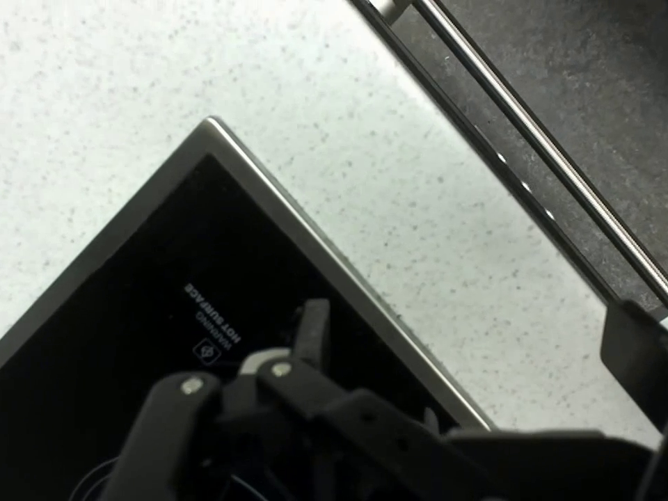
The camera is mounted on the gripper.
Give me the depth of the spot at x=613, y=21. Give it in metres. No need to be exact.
0.87 m
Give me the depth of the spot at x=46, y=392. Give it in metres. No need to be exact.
0.27 m
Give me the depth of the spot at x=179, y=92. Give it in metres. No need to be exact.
0.21 m
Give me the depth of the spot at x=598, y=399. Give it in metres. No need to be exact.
0.21 m
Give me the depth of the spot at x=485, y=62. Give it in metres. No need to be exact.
0.44 m
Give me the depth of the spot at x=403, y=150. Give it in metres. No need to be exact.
0.20 m
